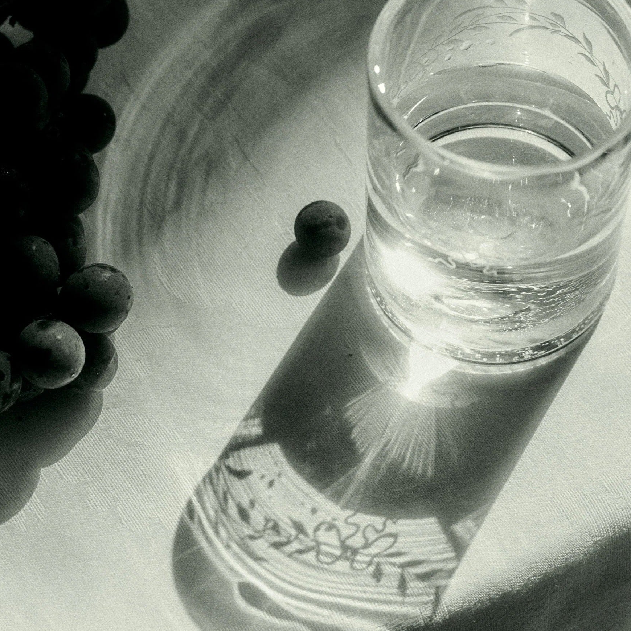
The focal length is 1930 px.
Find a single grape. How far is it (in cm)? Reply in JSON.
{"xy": [95, 298], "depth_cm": 49.4}
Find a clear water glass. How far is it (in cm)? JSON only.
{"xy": [500, 152], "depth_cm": 53.3}
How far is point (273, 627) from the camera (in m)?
0.49
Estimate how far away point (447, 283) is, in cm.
49.7
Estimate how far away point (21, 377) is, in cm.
49.7
